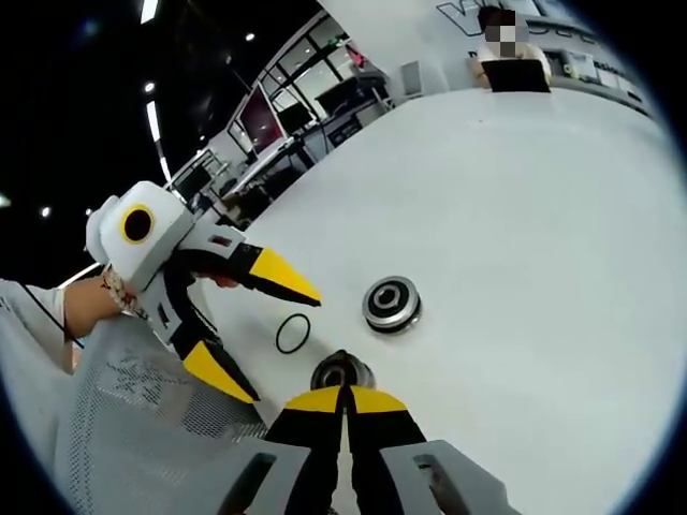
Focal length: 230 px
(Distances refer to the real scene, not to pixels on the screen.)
how far away is point <236, 127> from point <432, 428>
Use a full sentence. The distance separating point <432, 428> and point <236, 127> is roughly 6187mm.
Can you tell how far point <236, 127> is from the camera? Use a full sentence. Relative to the camera, point <236, 127> sits at a depth of 4221mm.
Checking: how far is point <246, 210> from my camera right now? Use a full sentence. From the viewpoint of this photo, point <246, 210> is 3463mm away.
Find the depth of point <242, 353>. Use a full sentence. The distance from the camera to point <242, 353> is 231mm.
distance camera point <432, 428>
Use a full sentence. The camera is separated from point <432, 428> by 101mm.
Kindly provide the distance between point <242, 353> and point <339, 340>. Use a full sentence. distance from point <242, 353> to point <339, 340> is roughly 132mm
